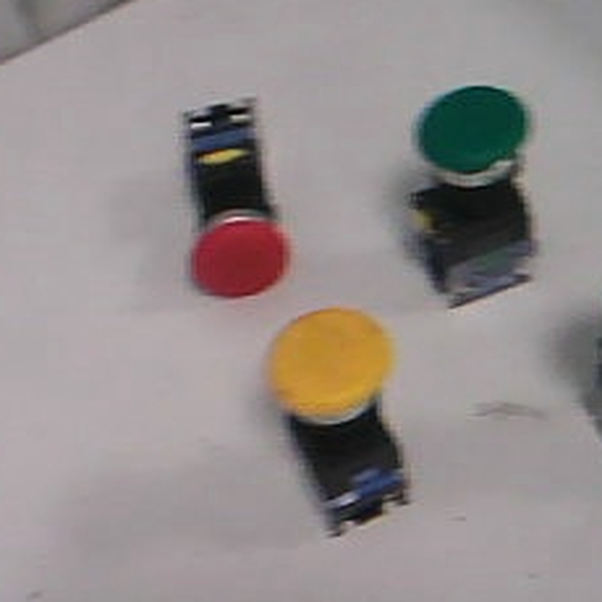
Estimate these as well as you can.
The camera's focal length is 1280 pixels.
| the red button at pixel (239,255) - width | 3.6 centimetres |
